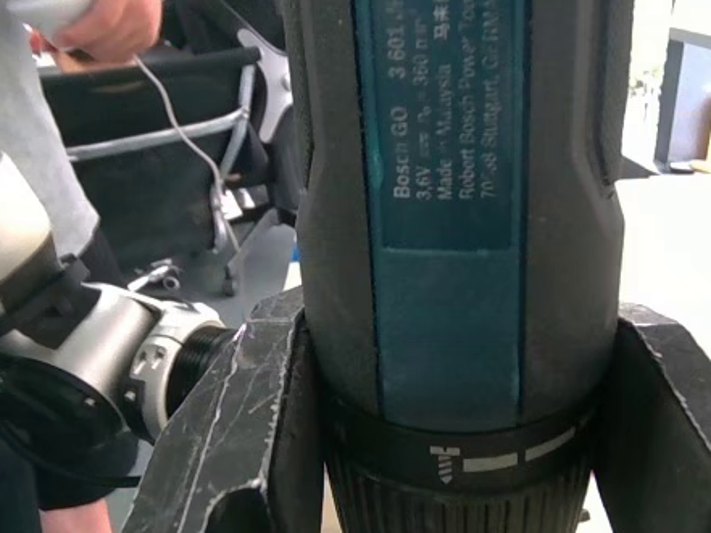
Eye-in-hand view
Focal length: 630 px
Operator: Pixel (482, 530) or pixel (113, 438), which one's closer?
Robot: pixel (482, 530)
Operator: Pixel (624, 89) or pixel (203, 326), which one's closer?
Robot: pixel (624, 89)
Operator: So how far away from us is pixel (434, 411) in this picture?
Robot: about 2.7 in
